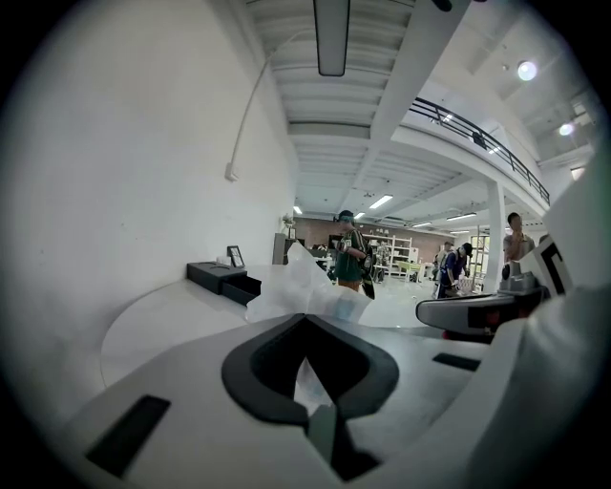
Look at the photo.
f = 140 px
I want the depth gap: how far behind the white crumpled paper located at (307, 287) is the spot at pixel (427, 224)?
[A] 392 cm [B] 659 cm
A
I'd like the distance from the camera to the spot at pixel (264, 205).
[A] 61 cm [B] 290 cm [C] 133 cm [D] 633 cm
C
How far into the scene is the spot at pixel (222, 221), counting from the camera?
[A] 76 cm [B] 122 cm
A
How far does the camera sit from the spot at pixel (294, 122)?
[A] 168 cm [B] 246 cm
A
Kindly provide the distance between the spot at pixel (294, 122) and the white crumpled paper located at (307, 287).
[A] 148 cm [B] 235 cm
B
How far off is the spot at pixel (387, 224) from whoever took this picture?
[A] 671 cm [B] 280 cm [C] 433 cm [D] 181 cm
C
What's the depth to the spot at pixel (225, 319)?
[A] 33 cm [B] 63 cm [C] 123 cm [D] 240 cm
A
